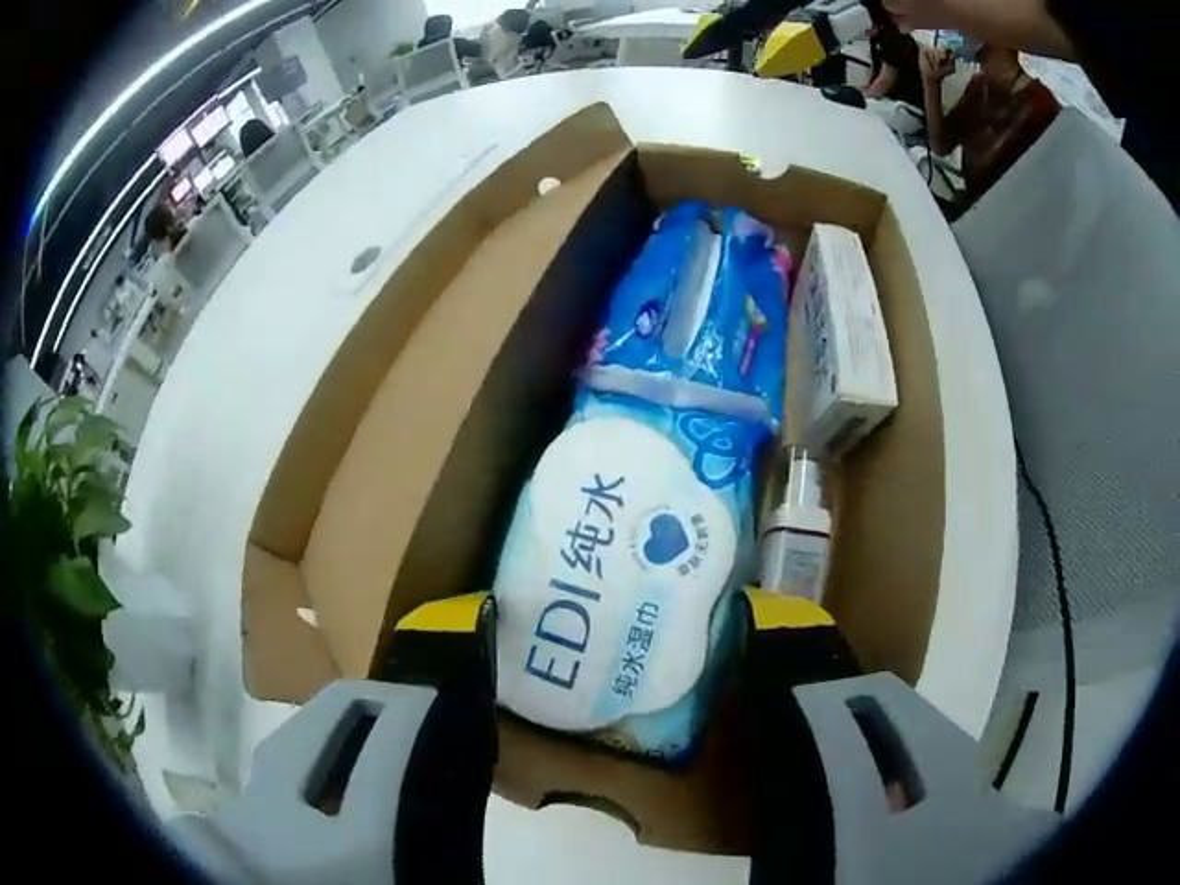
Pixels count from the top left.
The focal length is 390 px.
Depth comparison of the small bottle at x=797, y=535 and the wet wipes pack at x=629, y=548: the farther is the small bottle.
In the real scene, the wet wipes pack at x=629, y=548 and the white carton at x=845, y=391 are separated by 102 millimetres, point to point.
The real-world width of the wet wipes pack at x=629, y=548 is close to 76 millimetres.
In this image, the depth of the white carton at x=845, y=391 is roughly 133 millimetres.
